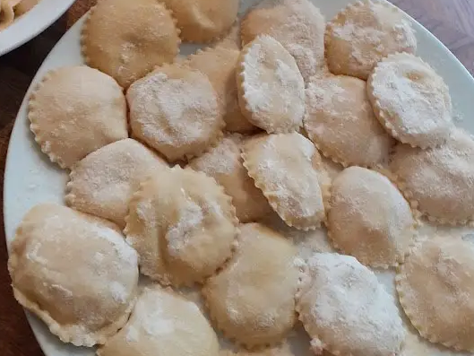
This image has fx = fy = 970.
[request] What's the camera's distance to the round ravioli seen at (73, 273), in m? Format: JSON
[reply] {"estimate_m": 0.443}
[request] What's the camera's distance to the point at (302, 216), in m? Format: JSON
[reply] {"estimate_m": 0.486}
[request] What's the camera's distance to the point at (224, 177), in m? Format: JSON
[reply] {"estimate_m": 0.497}
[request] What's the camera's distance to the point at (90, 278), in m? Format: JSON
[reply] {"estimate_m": 0.443}
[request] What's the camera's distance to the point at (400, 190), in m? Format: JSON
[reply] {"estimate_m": 0.525}
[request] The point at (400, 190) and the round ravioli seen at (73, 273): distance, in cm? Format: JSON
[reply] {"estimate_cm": 18.9}
